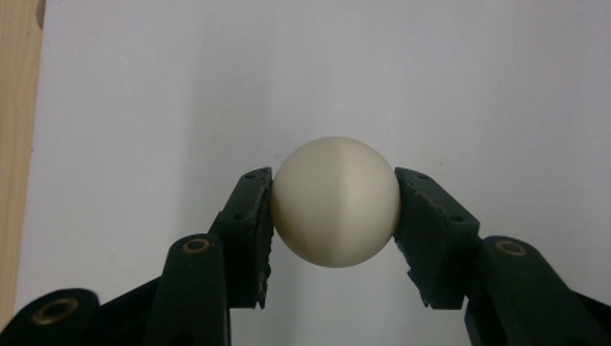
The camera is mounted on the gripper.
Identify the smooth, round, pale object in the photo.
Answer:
It is a plain off-white ball.
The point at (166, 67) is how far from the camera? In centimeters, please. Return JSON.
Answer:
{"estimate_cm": 28.8}
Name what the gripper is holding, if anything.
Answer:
A cream-white ball.
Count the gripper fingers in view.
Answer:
There are two gripper fingers in view.
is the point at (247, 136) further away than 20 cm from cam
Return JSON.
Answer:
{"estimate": true}
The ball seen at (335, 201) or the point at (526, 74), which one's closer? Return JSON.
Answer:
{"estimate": "ball seen at (335, 201)"}
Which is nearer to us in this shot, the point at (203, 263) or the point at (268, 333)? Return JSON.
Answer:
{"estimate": "point at (203, 263)"}
